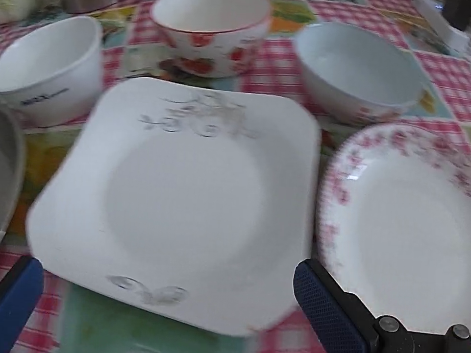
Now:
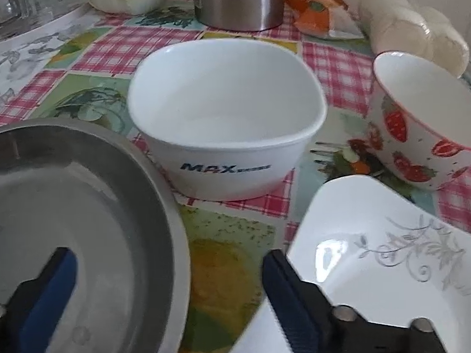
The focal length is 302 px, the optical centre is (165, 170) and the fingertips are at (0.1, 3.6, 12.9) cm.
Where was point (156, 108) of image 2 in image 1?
[19, 80]
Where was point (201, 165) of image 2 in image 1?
[28, 99]
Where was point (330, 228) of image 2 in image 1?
[115, 116]
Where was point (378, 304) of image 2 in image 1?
[165, 159]
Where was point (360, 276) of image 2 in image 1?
[146, 143]
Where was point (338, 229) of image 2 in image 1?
[122, 115]
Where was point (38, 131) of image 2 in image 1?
out of view
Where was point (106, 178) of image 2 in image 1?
out of view
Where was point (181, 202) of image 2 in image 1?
[38, 131]
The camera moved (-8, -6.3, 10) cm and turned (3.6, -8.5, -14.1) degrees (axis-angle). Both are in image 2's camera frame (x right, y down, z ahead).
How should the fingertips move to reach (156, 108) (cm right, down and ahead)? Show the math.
Same point in image 1: (19, 80)
Lens distortion: too large to triangulate
Depth ~ 19.0 cm
Right of the camera = (x - centre x) * depth / focal length = (156 - 165) * 19.0 / 302 = -0.6 cm
Down from the camera = (y - centre y) * depth / focal length = (108 - 170) * 19.0 / 302 = -3.9 cm
From the fingertips = (right, down, depth) - fingertips = (-0.6, -3.9, 19.0) - (0.1, 3.6, 12.9) = (-0.7, -7.5, 6.1) cm
Would closing now pinch that exact spot? no
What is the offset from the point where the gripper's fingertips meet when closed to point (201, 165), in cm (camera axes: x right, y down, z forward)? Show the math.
Same point in image 1: (28, 99)
Lens distortion: too large to triangulate
Depth ~ 14.7 cm
Right of the camera = (x - centre x) * depth / focal length = (201 - 165) * 14.7 / 302 = 1.8 cm
Down from the camera = (y - centre y) * depth / focal length = (165 - 170) * 14.7 / 302 = -0.2 cm
From the fingertips = (right, down, depth) - fingertips = (1.8, -0.2, 14.7) - (0.1, 3.6, 12.9) = (1.7, -3.8, 1.8) cm
Would closing now pinch that exact spot? no
